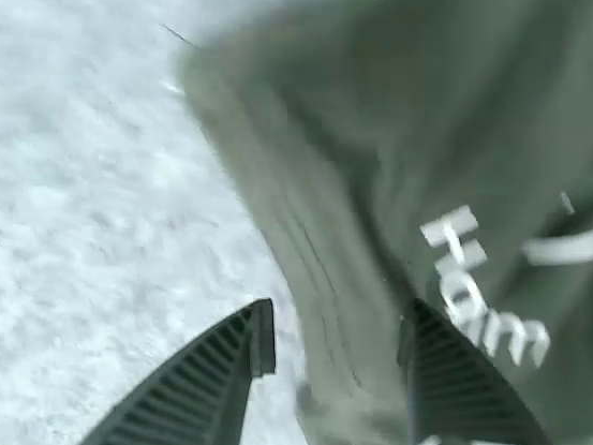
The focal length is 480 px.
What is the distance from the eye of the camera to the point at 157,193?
0.190 metres

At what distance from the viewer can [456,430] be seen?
3.22 inches

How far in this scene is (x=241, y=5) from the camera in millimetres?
172

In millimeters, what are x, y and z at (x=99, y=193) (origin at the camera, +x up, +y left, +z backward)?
(11, 77, -191)

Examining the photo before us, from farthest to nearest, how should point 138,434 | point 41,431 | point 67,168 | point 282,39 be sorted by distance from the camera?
point 41,431, point 67,168, point 282,39, point 138,434

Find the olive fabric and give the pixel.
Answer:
[326,262]

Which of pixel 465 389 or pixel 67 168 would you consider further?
pixel 67 168

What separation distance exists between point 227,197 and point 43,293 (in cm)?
8.9

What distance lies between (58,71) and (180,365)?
13.3 cm

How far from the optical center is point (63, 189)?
0.192 meters

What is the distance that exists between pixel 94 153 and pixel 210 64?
5.7 cm

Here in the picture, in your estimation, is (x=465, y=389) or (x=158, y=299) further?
(x=158, y=299)

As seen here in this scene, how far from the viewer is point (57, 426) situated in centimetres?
21.8

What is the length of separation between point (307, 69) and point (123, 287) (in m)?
0.114

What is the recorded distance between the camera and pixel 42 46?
0.180 m

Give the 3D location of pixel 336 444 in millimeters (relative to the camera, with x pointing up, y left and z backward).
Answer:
(-91, -16, -197)

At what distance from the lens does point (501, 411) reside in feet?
0.278

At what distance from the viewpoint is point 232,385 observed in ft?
0.329
